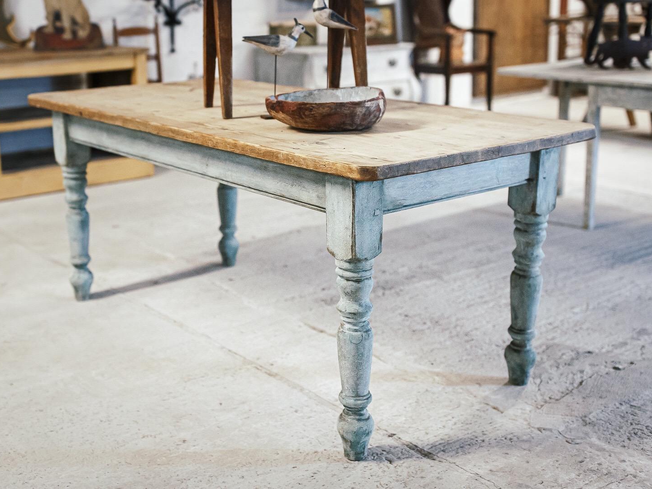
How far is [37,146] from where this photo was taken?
5.56 m

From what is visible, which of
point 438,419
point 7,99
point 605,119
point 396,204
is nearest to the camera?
point 396,204

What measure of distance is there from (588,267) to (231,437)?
76.5 inches

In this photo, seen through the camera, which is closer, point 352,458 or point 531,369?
point 352,458

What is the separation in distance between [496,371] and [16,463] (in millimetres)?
1399

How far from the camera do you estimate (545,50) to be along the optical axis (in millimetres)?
8863

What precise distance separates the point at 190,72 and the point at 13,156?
4.71ft

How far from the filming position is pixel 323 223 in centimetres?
432

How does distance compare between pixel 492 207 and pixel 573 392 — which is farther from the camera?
pixel 492 207

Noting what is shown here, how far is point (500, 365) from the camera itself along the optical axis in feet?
8.56

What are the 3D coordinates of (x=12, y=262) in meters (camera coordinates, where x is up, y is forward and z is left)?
(-0.08, 3.70, 1.39)

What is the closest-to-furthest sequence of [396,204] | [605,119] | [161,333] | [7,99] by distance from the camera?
[396,204]
[161,333]
[7,99]
[605,119]

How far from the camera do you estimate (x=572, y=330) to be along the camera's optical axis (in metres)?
2.87

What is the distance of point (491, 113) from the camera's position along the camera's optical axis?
250cm

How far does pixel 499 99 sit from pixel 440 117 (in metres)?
6.14

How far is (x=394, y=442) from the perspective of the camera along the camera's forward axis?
2.16 metres

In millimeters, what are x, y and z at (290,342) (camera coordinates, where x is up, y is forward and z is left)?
(-331, 2794, 120)

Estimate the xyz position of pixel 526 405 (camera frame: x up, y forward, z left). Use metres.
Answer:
(-0.46, 2.34, -0.57)

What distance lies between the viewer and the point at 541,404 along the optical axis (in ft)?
7.70

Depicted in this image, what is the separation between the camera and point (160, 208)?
4.61 m

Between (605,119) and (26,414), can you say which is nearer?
(26,414)

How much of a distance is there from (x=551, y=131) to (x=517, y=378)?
29.3 inches

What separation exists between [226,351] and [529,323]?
99 centimetres
